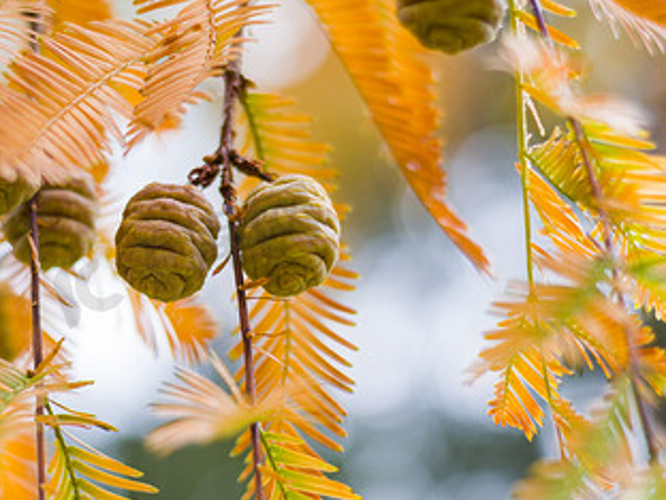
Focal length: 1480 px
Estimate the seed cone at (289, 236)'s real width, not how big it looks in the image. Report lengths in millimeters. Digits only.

16

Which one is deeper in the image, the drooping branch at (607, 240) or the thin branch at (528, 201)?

thin branch

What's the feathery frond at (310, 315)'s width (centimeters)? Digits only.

1.9

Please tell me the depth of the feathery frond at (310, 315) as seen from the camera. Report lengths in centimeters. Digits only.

27.9

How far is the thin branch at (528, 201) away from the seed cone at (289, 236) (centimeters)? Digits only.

4.4

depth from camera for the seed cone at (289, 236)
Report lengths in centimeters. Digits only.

24.4

